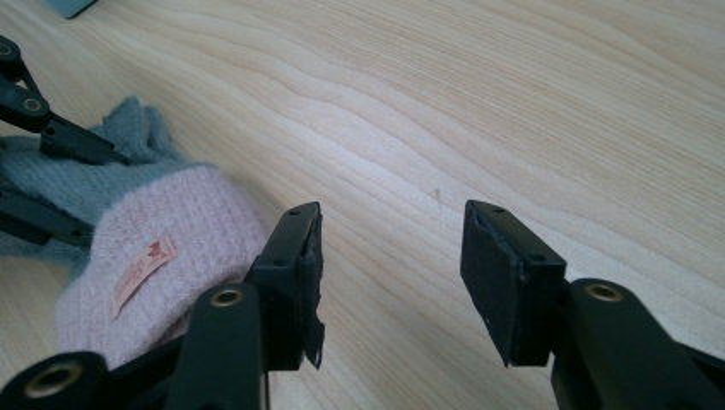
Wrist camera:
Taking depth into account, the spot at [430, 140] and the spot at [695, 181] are 11 cm apart.
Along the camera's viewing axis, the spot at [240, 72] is 21 cm out.
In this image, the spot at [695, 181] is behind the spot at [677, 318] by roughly 2 cm.
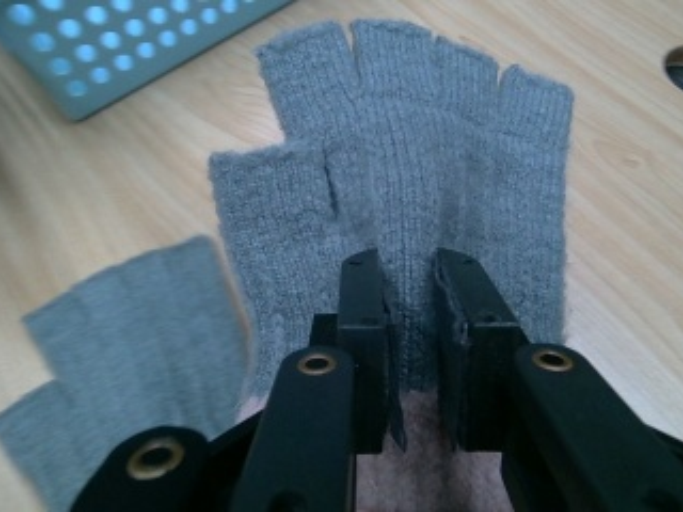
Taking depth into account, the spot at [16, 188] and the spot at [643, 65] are 39 cm apart.
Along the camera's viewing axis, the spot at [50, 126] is 29 cm out.
